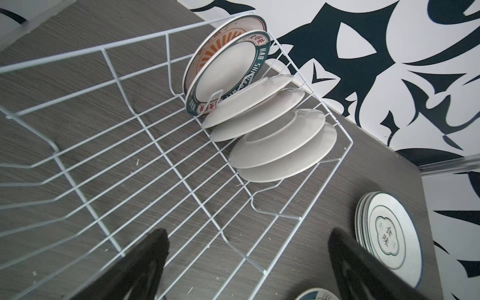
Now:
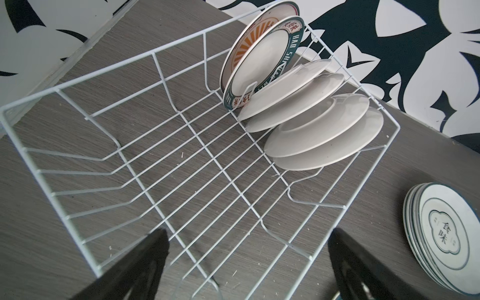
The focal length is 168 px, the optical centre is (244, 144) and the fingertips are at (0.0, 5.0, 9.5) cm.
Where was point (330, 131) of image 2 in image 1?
[291, 143]
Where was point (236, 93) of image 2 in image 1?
[201, 99]
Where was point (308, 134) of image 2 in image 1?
[270, 146]
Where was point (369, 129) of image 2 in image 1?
[325, 144]
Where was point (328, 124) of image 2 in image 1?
[289, 136]
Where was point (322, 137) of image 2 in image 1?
[284, 149]
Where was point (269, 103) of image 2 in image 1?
[235, 111]
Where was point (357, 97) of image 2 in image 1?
[317, 113]
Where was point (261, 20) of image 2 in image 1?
[227, 30]
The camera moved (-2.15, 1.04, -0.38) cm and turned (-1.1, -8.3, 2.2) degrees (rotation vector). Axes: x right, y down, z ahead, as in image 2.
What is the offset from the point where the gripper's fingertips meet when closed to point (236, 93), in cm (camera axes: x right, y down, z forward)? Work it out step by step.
Match in image 1: (201, 99)
Lens distortion: small
With the camera's turn undone = (201, 99) rotated by (1.1, 8.3, -2.2) degrees = (224, 98)
Disparity in x = 224 - 236 = -12 px
Pixels from centre = 224 - 244 = -20 px
Depth = (focal length * move right - pixels from centre * move ahead) / disparity = (168 * (-2.15) - (-20) * (-0.38)) / (-12) = (-361.2 - 7.6) / (-12) = -368.8 / (-12) = 30.7 cm
Right of the camera ~ -1.5 cm
Down from the camera ~ -8.9 cm
From the fingertips = (right, down, depth) - fingertips = (-1.5, -8.9, 30.7) - (0.0, 5.0, 9.5) = (-1.5, -13.9, 21.2) cm
Would closing now pinch that exact spot? no
